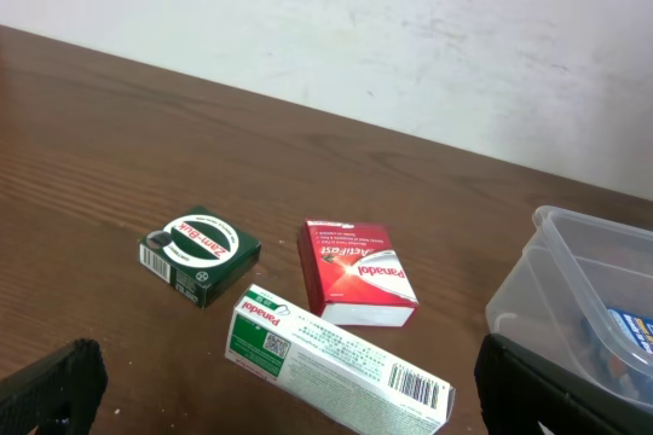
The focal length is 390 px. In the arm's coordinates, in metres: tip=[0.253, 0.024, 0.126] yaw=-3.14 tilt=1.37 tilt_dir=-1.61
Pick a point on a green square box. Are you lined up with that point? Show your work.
Green square box: pixel (198, 253)
Going straight down, the gripper lands: below the image
Error right in the image ~ -0.035 m
Error up in the image ~ 0.150 m
Image right, in the arm's axes = (cos(yaw), sin(yaw)) = (cos(-3.14), sin(-3.14)) = (-1.000, -0.002)
Image up, in the arm's axes = (-sin(yaw), cos(yaw)) = (0.002, -1.000)
Move = error right * image right + error up * image up = -0.035 * (-1.000, -0.002) + 0.150 * (0.002, -1.000) = (0.035, -0.150) m
New position = tip + move = (0.253, 0.024) + (0.035, -0.150) = (0.288, -0.126) m
Distance to move = sqrt(0.035**2 + (-0.150)**2) = 0.154 m
Lined up (within 0.02 m)? 0.154 >= 0.02, so no
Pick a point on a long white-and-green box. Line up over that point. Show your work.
Long white-and-green box: pixel (365, 387)
Going straight down, the gripper lands: below the image
Error right in the image ~ 0.065 m
Error up in the image ~ 0.050 m
Image right, in the arm's axes = (cos(yaw), sin(yaw)) = (cos(-3.14), sin(-3.14)) = (-1.000, -0.002)
Image up, in the arm's axes = (-sin(yaw), cos(yaw)) = (0.002, -1.000)
Move = error right * image right + error up * image up = 0.065 * (-1.000, -0.002) + 0.050 * (0.002, -1.000) = (-0.065, -0.050) m
New position = tip + move = (0.253, 0.024) + (-0.065, -0.050) = (0.188, -0.026) m
Distance to move = sqrt((-0.065)**2 + (-0.050)**2) = 0.082 m
Lined up before the move (within 0.02 m)? 0.082 >= 0.02, so no
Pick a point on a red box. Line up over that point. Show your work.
Red box: pixel (357, 284)
Going straight down, the gripper lands: below the image
Error right in the image ~ 0.079 m
Error up in the image ~ 0.138 m
Image right, in the arm's axes = (cos(yaw), sin(yaw)) = (cos(-3.14), sin(-3.14)) = (-1.000, -0.002)
Image up, in the arm's axes = (-sin(yaw), cos(yaw)) = (0.002, -1.000)
Move = error right * image right + error up * image up = 0.079 * (-1.000, -0.002) + 0.138 * (0.002, -1.000) = (-0.079, -0.138) m
New position = tip + move = (0.253, 0.024) + (-0.079, -0.138) = (0.174, -0.114) m
Distance to move = sqrt((-0.079)**2 + (-0.138)**2) = 0.159 m
Lined up before the move (within 0.02 m)? 0.159 >= 0.02, so no
